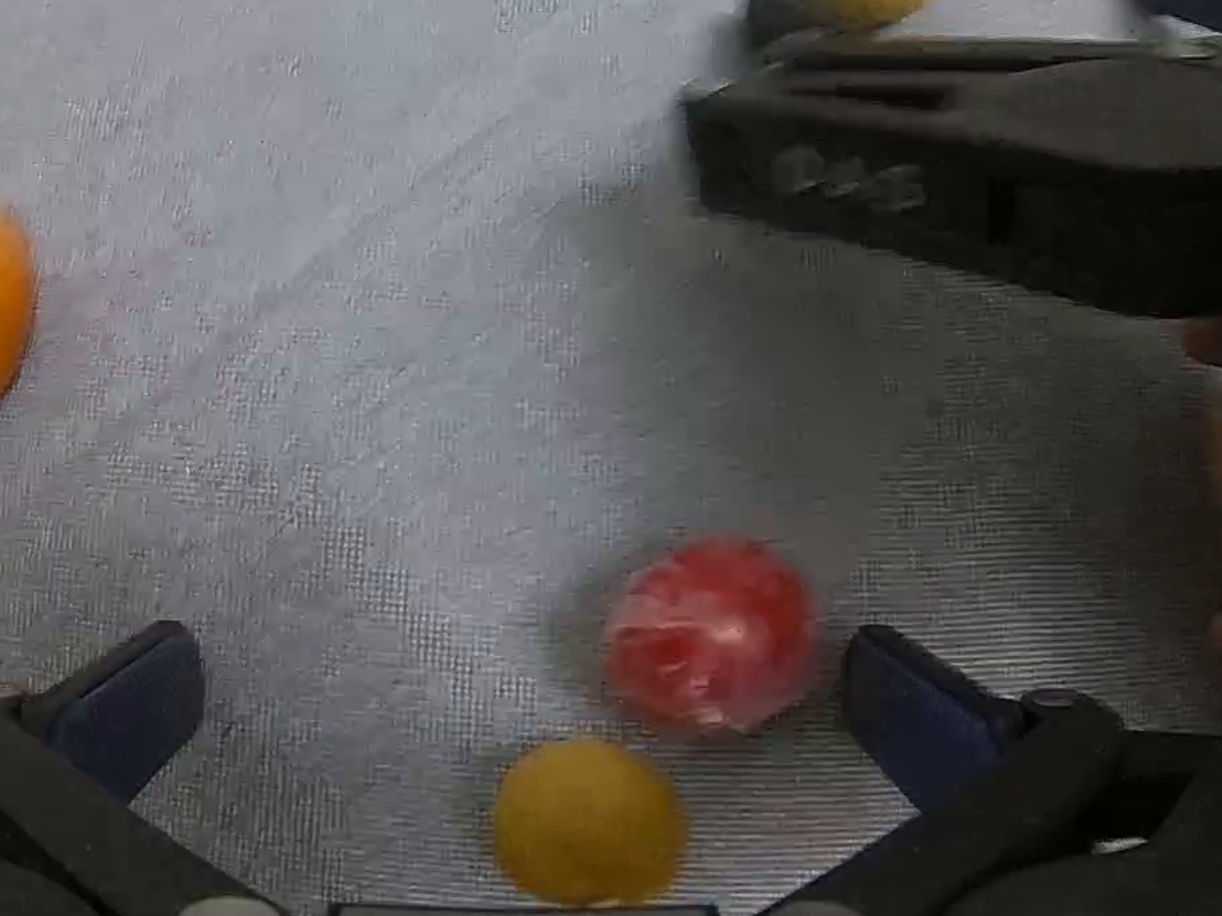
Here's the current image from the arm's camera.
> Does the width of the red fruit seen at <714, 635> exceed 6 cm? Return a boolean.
False
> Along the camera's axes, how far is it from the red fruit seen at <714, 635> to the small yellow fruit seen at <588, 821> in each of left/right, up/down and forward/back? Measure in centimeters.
1.6 cm to the left, 2.6 cm down, 0.1 cm back
